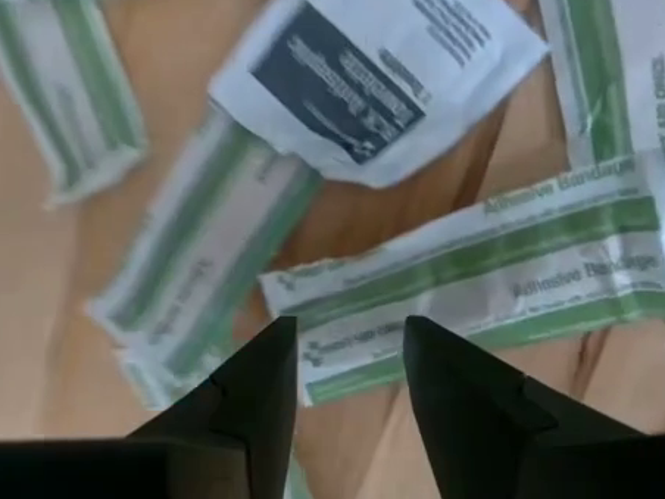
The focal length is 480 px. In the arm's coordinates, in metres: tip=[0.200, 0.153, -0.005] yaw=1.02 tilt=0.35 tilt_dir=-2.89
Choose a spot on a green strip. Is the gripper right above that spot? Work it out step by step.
Green strip: at (478, 287)
Going straight down, the gripper lands at: (364, 324)
Offset right in the image ≈ 0.026 m
Offset up in the image ≈ 0.010 m
Image right, in the arm's axes = (cos(yaw), sin(yaw)) = (cos(1.02), sin(1.02)) = (0.523, 0.852)
Image up, in the arm's axes = (-sin(yaw), cos(yaw)) = (-0.852, 0.523)
Move = offset right × image right + offset up × image up = 0.026 × (0.523, 0.852) + 0.010 × (-0.852, 0.523) = (0.005, 0.027) m
New position = tip + move = (0.200, 0.153) + (0.005, 0.027) = (0.205, 0.180) m
Length of the move = √(0.005² + 0.027²) = 0.027 m
Lined up (within 0.02 m)? 0.027 ≥ 0.02, so no
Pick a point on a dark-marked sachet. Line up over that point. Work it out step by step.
Dark-marked sachet: at (377, 77)
Going straight down, the gripper lands at: (364, 324)
Offset right in the image ≈ 0.002 m
Offset up in the image ≈ 0.058 m
Image right, in the arm's axes = (cos(yaw), sin(yaw)) = (cos(1.02), sin(1.02)) = (0.523, 0.852)
Image up, in the arm's axes = (-sin(yaw), cos(yaw)) = (-0.852, 0.523)
Move = offset right × image right + offset up × image up = 0.002 × (0.523, 0.852) + 0.058 × (-0.852, 0.523) = (-0.048, 0.032) m
New position = tip + move = (0.200, 0.153) + (-0.048, 0.032) = (0.152, 0.185) m
Length of the move = √((-0.048)² + 0.032²) = 0.058 m
Lined up before the move (within 0.02 m)? 0.058 ≥ 0.02, so no
